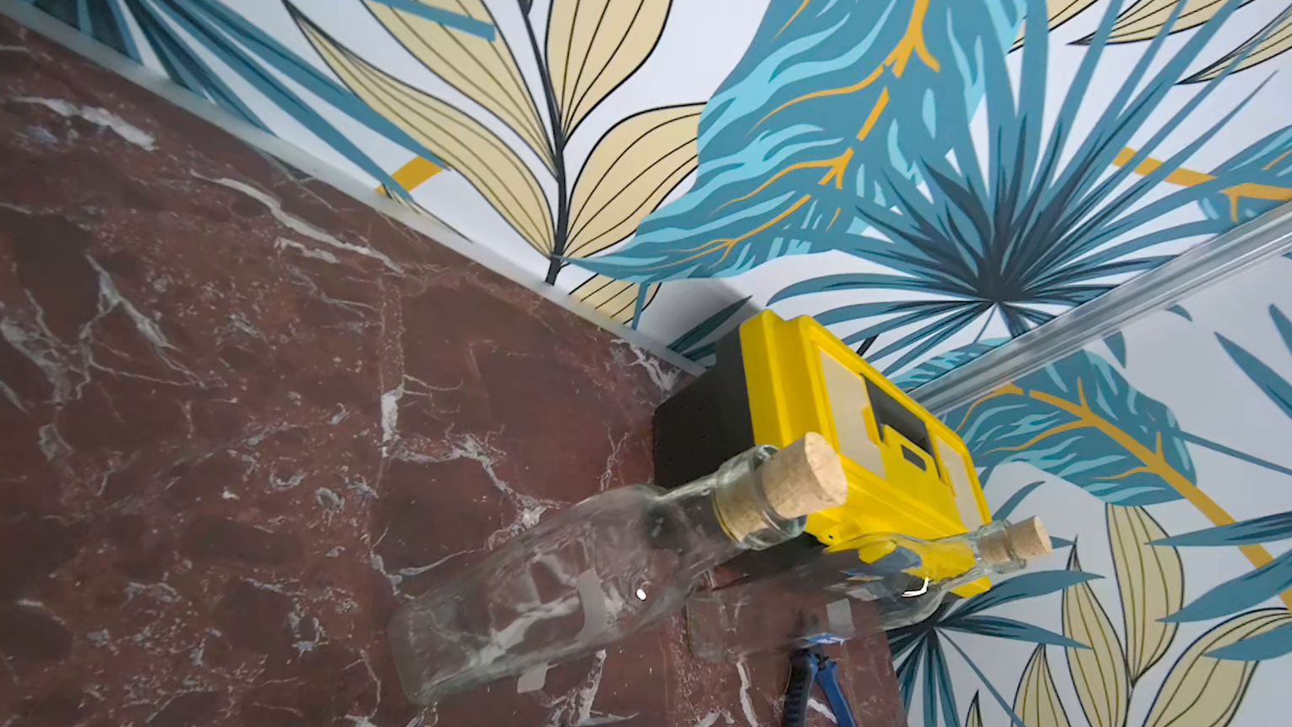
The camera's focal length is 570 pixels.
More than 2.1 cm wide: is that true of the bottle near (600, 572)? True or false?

true

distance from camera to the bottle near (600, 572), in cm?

21.4

